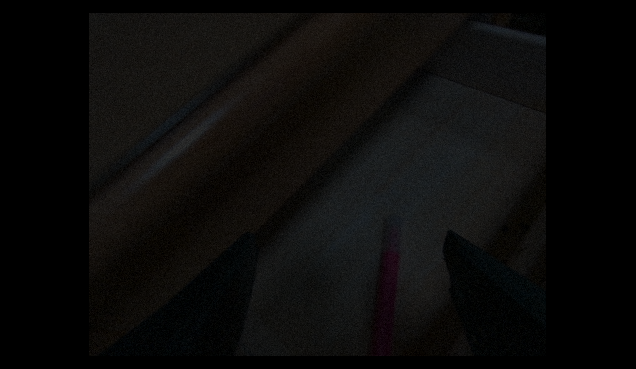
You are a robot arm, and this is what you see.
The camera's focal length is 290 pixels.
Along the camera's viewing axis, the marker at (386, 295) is 0.24 m out.
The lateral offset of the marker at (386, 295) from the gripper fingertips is 0.05 m to the right.
